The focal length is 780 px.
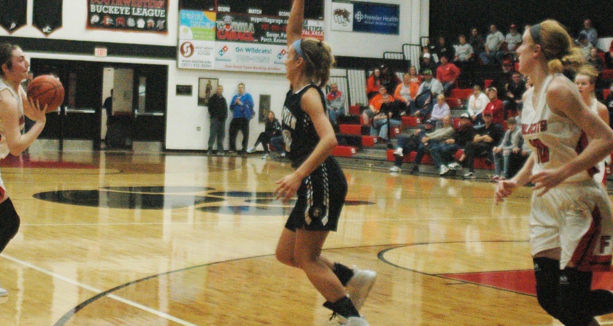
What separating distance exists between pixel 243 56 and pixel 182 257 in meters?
15.3

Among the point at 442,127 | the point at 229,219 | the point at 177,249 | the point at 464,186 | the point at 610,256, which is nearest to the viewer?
the point at 610,256

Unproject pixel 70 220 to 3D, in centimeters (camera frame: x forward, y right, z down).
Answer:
(781, -235, 58)

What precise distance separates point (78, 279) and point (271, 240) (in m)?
2.28

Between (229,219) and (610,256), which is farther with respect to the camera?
(229,219)

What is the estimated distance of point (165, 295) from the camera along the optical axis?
4.74 meters

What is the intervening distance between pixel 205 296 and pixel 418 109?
13.5m

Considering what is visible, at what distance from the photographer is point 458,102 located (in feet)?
58.5

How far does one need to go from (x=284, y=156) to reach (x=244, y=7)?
4578 millimetres

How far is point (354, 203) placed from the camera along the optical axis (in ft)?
33.4

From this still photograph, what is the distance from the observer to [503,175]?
46.0 feet

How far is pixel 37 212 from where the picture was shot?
8.25 metres

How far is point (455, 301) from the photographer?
15.8 ft

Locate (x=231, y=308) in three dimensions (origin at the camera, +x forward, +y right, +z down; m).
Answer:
(4.46, -0.43, 0.83)

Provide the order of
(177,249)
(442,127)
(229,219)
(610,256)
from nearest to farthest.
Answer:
(610,256)
(177,249)
(229,219)
(442,127)

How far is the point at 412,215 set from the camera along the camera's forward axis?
915 centimetres

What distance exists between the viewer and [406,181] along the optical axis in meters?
13.9

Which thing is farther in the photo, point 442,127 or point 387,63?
point 387,63

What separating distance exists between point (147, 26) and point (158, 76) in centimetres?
136

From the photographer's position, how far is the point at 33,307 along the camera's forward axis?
4362 millimetres

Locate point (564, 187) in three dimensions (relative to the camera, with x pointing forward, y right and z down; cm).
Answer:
(329, 107, 10)

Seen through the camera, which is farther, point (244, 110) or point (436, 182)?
point (244, 110)

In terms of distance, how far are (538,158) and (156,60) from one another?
58.1ft
